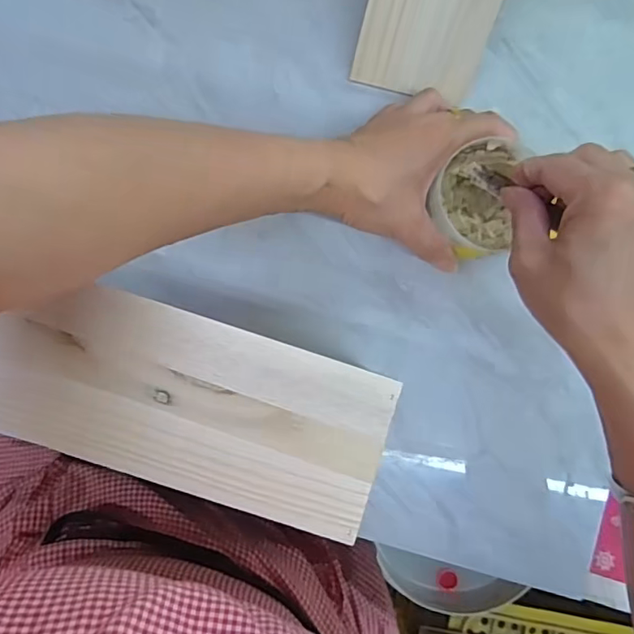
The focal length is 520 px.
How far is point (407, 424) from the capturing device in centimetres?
39.5

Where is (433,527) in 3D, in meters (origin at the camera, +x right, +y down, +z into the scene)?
(0.086, 0.157, 0.394)

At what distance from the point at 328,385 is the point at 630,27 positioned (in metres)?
0.391

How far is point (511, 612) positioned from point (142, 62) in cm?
87.0

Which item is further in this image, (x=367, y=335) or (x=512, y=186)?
(x=367, y=335)

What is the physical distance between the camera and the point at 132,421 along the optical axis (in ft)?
0.864

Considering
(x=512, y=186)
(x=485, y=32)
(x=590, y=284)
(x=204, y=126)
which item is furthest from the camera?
(x=485, y=32)

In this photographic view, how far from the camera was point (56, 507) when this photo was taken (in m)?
0.383

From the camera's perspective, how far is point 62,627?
197 millimetres

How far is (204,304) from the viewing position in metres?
0.381

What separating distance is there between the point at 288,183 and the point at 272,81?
6.15 inches

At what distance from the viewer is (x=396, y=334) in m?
0.395

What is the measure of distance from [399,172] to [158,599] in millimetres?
262

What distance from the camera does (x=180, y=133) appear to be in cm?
22.4

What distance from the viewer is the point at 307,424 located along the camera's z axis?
0.269 m

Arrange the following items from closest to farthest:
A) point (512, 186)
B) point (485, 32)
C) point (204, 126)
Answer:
point (204, 126), point (512, 186), point (485, 32)

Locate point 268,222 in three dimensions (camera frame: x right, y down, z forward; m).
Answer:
(-0.038, -0.072, 0.393)

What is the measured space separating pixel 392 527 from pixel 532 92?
0.355 m

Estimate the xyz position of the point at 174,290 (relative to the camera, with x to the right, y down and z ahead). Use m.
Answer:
(-0.105, -0.020, 0.376)

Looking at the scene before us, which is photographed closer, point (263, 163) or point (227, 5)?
point (263, 163)

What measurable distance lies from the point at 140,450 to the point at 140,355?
49 millimetres

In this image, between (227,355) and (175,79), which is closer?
(227,355)

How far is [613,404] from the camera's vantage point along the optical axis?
27.1 cm
